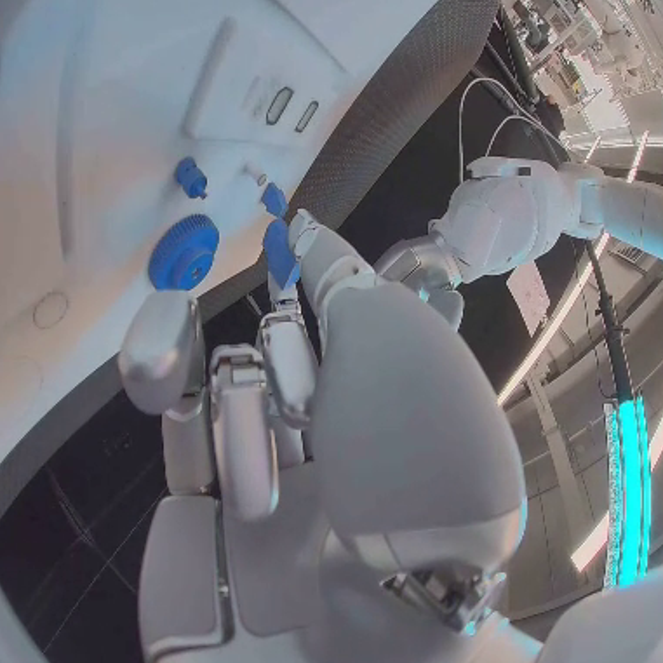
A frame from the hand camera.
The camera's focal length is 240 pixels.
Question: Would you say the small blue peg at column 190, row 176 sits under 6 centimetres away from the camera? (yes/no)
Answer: No

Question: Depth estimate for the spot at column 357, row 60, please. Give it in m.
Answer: It's about 0.14 metres away.

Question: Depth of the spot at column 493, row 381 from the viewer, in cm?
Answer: It's roughly 101 centimetres from the lens.

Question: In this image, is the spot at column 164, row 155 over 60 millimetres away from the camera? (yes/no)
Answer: Yes

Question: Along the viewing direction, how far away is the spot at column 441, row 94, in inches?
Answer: Approximately 15 inches.

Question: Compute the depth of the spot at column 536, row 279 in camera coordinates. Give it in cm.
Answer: Roughly 92 centimetres.

